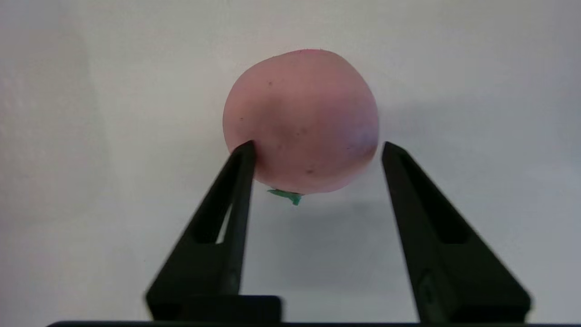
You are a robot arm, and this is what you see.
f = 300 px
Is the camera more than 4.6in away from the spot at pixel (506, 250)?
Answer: yes
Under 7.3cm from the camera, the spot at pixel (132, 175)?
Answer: no
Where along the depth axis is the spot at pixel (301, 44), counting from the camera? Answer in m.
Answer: 0.156m or so.
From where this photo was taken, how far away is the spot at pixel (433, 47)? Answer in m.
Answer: The spot at pixel (433, 47) sits about 0.165m away.
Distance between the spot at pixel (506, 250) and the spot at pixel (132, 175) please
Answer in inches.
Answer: Just about 9.8in.
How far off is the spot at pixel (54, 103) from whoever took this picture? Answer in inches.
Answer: Depth: 5.7in.
